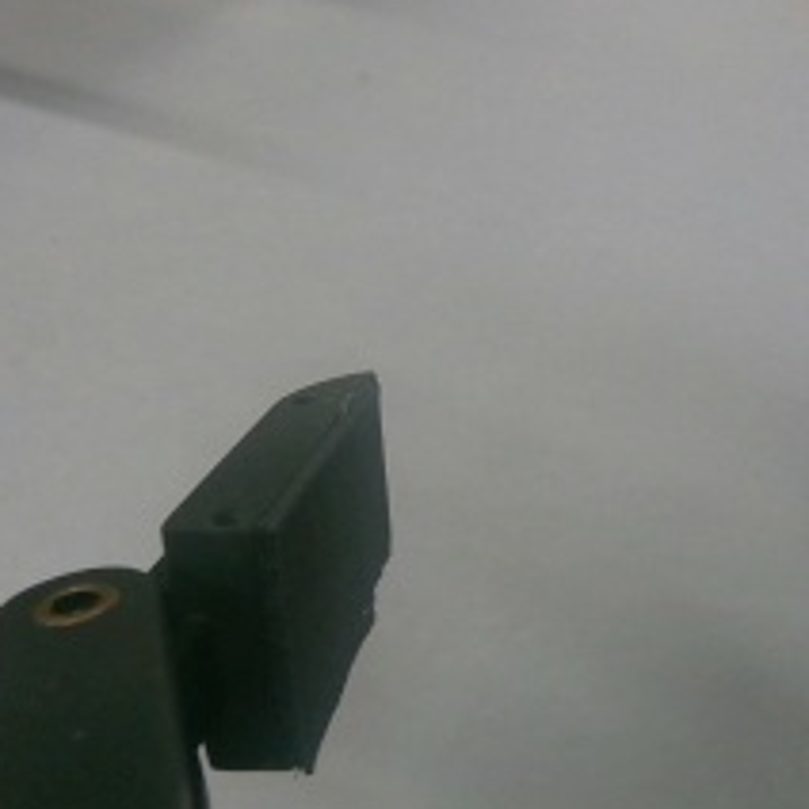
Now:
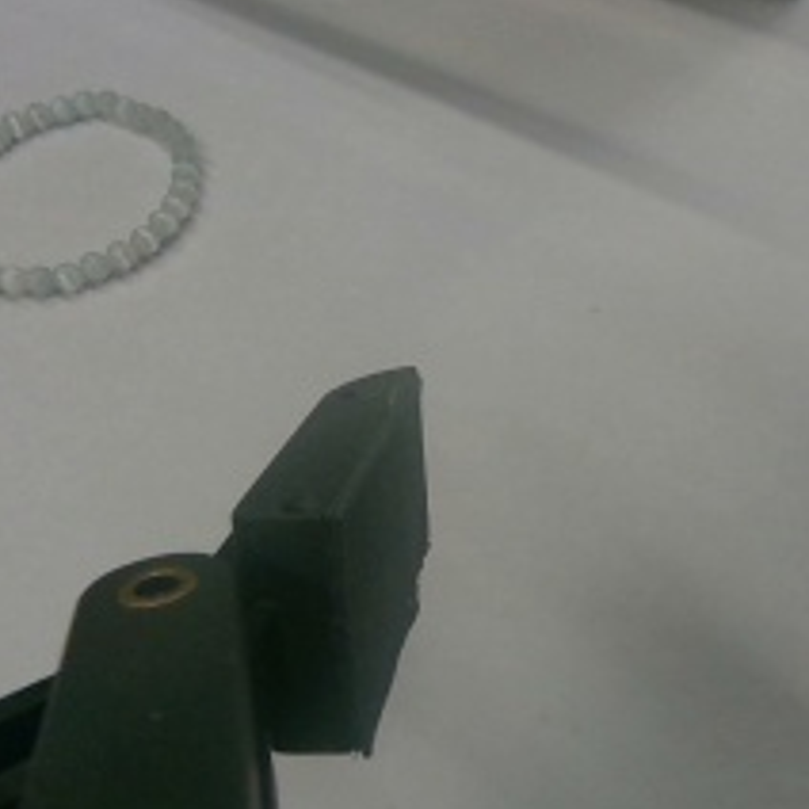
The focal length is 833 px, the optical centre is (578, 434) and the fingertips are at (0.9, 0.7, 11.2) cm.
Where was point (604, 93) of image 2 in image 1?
[91, 48]
